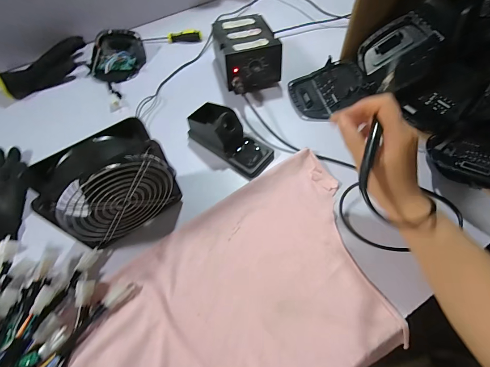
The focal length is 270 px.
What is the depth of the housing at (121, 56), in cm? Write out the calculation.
Edges: (91, 58), (146, 58)
Real size ≈ 12.7 cm
Size in the image = 146 - 91 = 55 px
Depth = focal length · real size / size in the image = 270 · 12.7 / 55 = 62.3 cm
